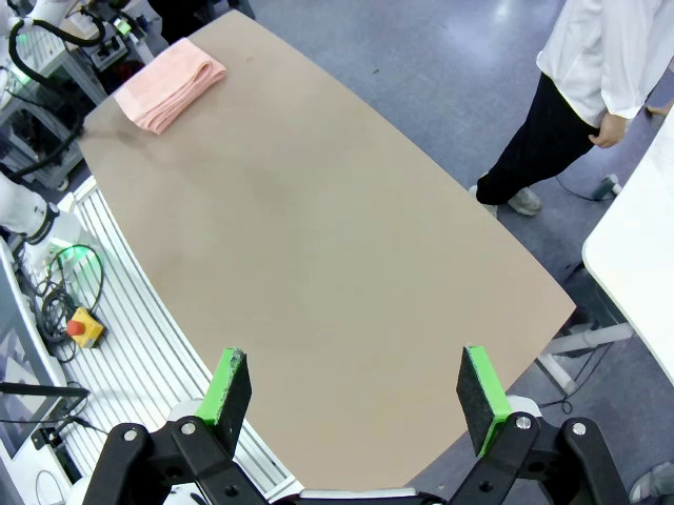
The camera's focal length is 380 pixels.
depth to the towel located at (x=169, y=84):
0.809 meters
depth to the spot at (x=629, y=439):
1.297 meters
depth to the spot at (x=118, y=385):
0.789 meters
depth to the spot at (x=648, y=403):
1.333 meters
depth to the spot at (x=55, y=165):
1.922 meters
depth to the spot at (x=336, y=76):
1.929 meters
